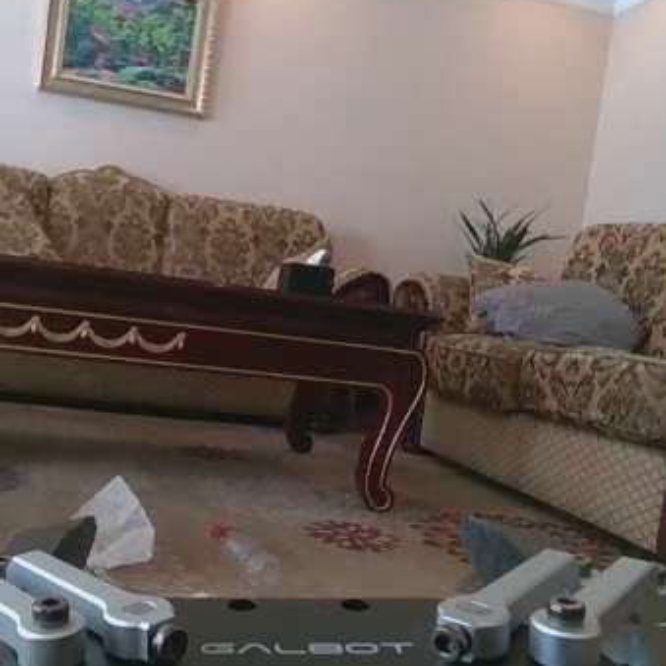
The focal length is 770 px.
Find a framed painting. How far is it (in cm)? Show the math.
Location: (130, 30)
Edge pixels: (50, 19), (214, 49)
Size in pixels = sqrt((214 - 50)**2 + (49 - 19)**2) = 167 px
Actual size ~ 79.0 cm
Distance = focal length * actual size / size in pixels = 770 * 79.0 / 167 = 364.3 cm
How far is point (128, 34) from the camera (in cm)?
369.7
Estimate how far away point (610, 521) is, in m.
1.827
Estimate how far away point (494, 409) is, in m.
2.323
